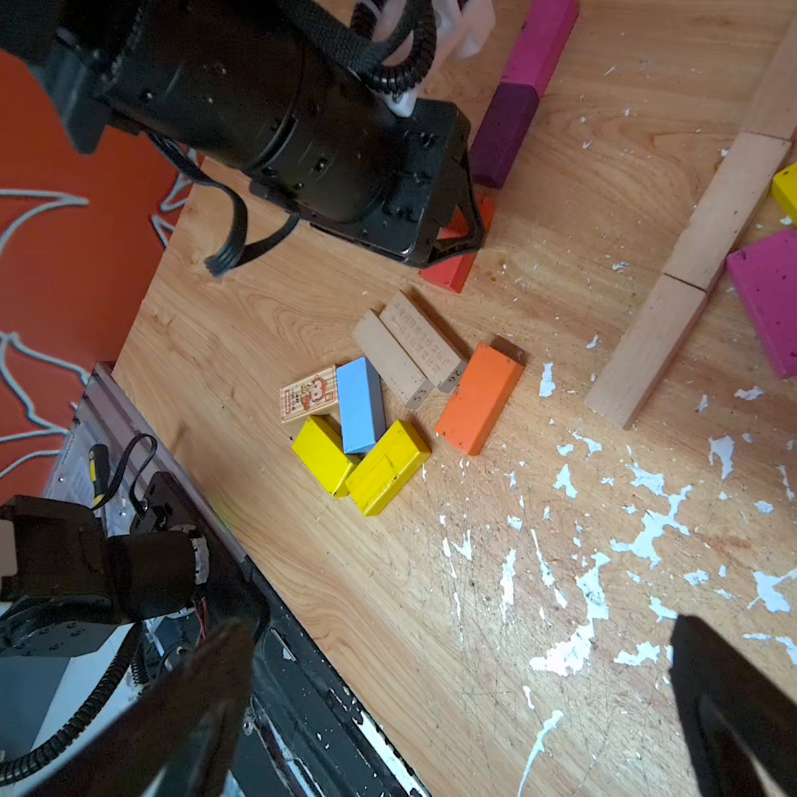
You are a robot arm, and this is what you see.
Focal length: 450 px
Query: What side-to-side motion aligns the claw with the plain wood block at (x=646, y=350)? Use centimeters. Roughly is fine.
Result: I'd say 9 cm right.
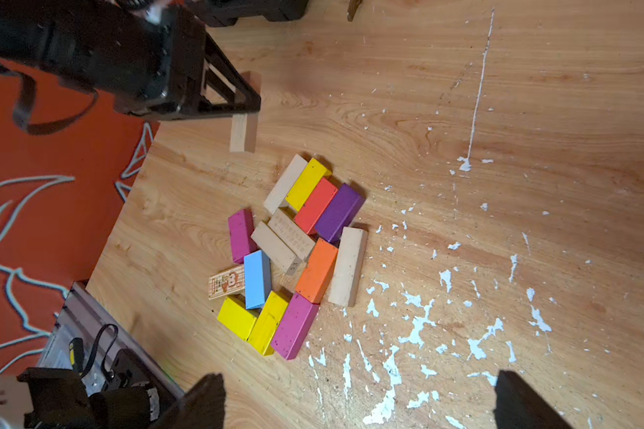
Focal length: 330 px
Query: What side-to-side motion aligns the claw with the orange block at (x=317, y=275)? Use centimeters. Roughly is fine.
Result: I'd say 5 cm left.
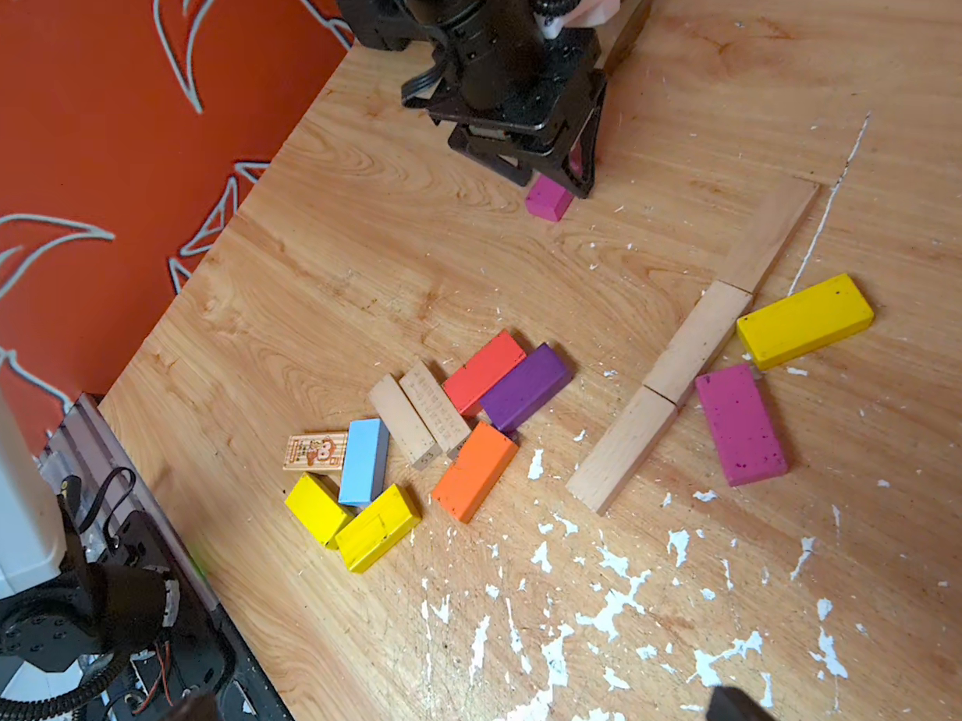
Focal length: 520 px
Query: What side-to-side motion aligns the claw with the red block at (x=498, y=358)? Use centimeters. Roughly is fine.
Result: I'd say 2 cm right.
